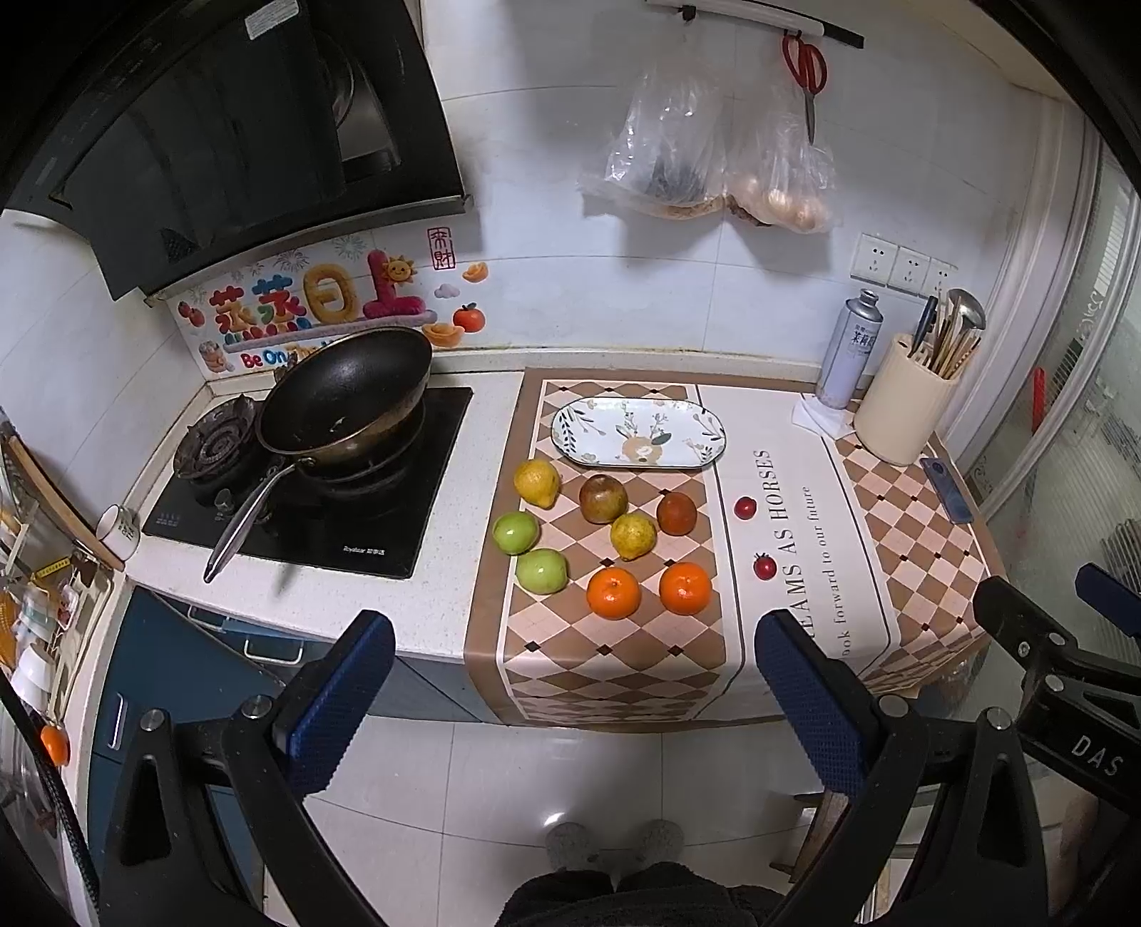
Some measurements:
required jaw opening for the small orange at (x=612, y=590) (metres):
0.063
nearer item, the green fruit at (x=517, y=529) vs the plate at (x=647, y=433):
green fruit
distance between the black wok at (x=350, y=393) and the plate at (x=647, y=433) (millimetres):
525
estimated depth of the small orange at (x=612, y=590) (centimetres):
47.9
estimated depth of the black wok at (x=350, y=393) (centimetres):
69.9
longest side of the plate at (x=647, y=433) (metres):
0.278
